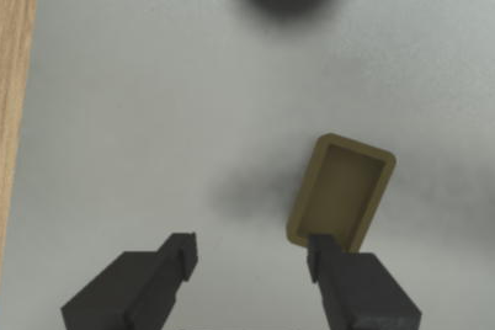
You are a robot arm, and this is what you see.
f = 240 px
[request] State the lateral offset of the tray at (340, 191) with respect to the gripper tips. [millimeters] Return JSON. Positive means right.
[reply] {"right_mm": 70}
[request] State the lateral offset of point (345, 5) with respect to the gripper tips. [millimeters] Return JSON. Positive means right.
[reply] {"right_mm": 67}
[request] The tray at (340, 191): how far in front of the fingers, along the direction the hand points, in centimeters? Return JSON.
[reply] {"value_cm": 5.6}
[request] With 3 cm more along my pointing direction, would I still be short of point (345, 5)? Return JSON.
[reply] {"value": true}
